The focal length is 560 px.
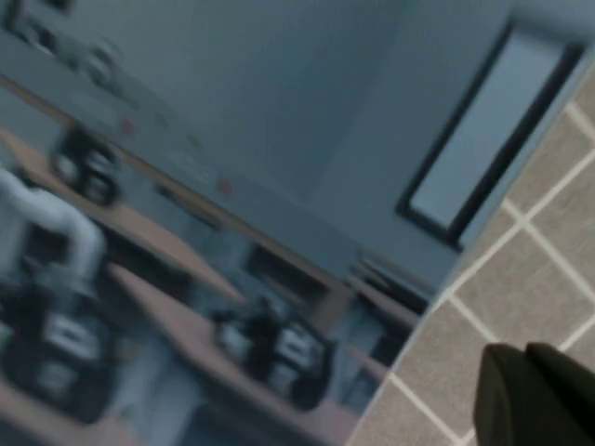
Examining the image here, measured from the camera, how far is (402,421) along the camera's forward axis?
0.239 meters

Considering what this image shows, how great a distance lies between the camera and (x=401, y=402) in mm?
238

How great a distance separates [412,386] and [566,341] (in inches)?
2.58

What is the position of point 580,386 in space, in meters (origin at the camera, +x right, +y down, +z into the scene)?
(0.048, 0.025, 0.095)

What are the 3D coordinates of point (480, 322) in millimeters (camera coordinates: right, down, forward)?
(76, 36, 233)

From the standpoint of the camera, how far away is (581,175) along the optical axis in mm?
223

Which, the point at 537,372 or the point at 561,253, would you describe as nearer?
the point at 537,372

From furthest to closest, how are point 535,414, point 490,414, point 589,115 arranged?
point 589,115 > point 490,414 > point 535,414

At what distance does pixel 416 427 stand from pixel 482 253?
3.11 inches

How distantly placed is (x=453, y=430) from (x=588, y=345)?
6.6 cm

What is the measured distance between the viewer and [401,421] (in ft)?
0.784

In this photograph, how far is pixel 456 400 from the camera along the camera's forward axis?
238 mm

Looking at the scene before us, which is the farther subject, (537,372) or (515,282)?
(515,282)

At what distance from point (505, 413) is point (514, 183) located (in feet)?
0.487

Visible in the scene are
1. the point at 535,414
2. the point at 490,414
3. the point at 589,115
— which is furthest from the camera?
the point at 589,115

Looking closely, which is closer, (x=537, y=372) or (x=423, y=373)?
(x=537, y=372)

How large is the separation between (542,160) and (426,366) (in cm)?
9.5

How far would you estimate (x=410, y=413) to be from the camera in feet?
0.783

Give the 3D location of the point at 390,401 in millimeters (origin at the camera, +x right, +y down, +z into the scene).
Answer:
(40, 70, 238)

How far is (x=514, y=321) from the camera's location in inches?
9.17

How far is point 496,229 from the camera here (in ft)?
0.746

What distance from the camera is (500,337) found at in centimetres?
23.4

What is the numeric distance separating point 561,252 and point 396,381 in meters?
0.085
